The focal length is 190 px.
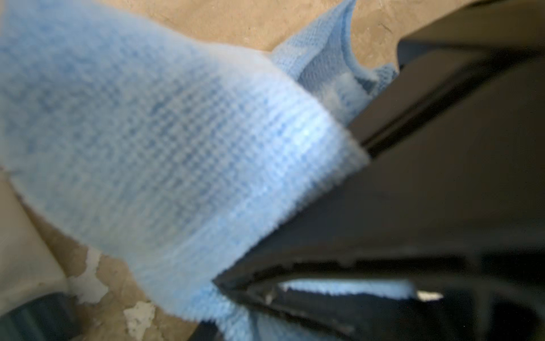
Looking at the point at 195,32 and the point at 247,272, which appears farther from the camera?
the point at 195,32

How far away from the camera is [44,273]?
0.290 ft

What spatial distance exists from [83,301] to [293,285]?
10.5cm

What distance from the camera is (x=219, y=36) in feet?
0.440

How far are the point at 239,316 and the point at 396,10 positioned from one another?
9.41 inches

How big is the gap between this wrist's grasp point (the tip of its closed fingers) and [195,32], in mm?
152

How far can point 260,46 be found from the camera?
13.7 centimetres

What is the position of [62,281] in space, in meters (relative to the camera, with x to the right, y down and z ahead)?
(-0.097, 0.050, 0.089)

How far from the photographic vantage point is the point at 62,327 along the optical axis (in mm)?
70

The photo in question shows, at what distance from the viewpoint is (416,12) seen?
17.3 cm

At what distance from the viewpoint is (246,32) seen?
0.138 metres

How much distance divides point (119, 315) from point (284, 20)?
0.647 ft

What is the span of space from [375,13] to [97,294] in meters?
0.261

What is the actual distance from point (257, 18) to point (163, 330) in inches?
7.46

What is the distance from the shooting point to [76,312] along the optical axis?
0.087 m

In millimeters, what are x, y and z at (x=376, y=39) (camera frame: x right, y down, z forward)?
(87, -99, 157)

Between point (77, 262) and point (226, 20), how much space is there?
162 millimetres

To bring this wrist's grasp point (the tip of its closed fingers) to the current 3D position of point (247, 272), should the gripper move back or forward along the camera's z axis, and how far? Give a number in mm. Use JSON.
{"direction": "back", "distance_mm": 50}

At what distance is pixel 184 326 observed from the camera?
0.091m

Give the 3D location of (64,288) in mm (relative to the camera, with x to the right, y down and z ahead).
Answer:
(-95, 53, 88)

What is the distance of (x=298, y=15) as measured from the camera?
5.91 inches
